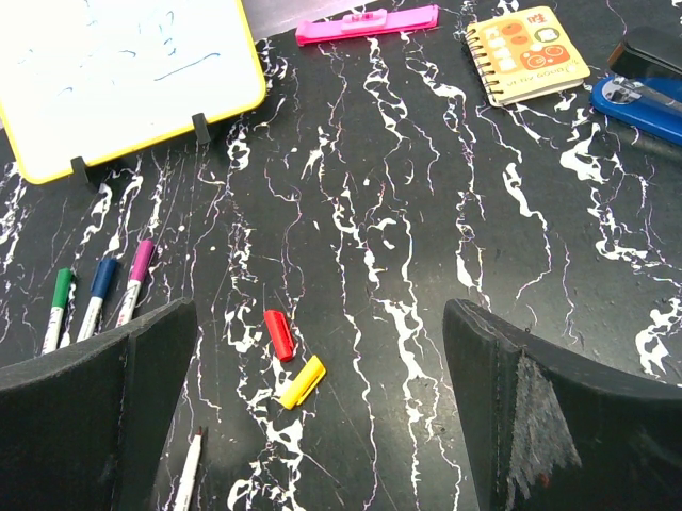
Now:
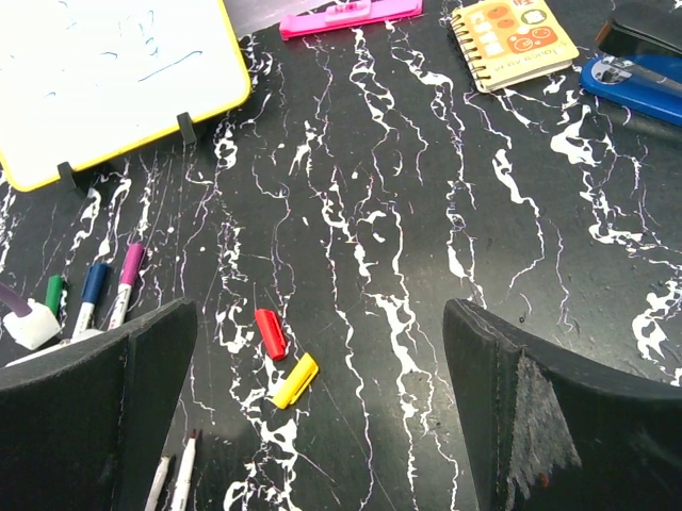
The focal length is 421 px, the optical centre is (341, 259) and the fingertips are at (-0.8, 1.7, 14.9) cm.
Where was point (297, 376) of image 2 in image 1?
[304, 378]
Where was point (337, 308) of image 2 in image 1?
[345, 312]
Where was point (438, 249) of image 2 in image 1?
[447, 258]
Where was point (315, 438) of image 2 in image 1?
[321, 439]
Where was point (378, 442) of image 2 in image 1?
[383, 445]
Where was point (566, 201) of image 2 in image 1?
[574, 217]
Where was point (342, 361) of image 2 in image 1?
[349, 364]
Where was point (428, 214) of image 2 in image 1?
[438, 223]
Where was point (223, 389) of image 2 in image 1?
[230, 387]
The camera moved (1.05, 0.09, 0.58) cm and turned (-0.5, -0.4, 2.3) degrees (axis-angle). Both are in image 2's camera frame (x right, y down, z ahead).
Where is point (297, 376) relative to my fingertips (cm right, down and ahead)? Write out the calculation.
Match in image 1: (304, 378)
Lens distortion: small
Without the rotation = (304, 378) rotated by (0.5, 0.4, -2.3) degrees = (312, 375)
Shift in x = 312 - 297 = 15 px
Pixels from centre = 312 - 341 = -29 px
Depth = (focal length * move right - pixels from centre * move ahead) / shift = (421 * 1.05 - (-29) * 0.58) / 15 = (442.05 - (-16.82)) / 15 = 458.87 / 15 = 30.6 cm
Right of the camera = (x - centre x) * depth / focal length = (297 - 341) * 30.6 / 421 = -3.2 cm
Down from the camera = (y - centre y) * depth / focal length = (376 - 259) * 30.6 / 421 = 8.5 cm
Offset = (right, down, depth) - fingertips = (-3.2, 8.5, 30.6) - (-0.8, 1.7, 14.9) = (-2.4, 6.8, 15.7) cm
Is that point where the fingertips would close? no
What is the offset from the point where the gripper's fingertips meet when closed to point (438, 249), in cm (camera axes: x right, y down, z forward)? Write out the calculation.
Match in image 1: (447, 258)
Lens distortion: small
Without the rotation = (447, 258) rotated by (0.5, 0.4, -2.3) degrees = (450, 250)
Shift in x = 450 - 438 = 12 px
Pixels from centre = 450 - 341 = 109 px
Depth = (focal length * move right - pixels from centre * move ahead) / shift = (421 * 1.05 - 109 * 0.58) / 12 = (442.05 - 63.22) / 12 = 378.83 / 12 = 31.6 cm
Right of the camera = (x - centre x) * depth / focal length = (438 - 341) * 31.6 / 421 = 7.3 cm
Down from the camera = (y - centre y) * depth / focal length = (249 - 259) * 31.6 / 421 = -0.8 cm
Offset = (right, down, depth) - fingertips = (7.3, -0.8, 31.6) - (-0.8, 1.7, 14.9) = (8.1, -2.5, 16.7) cm
Is that point where the fingertips would close? no
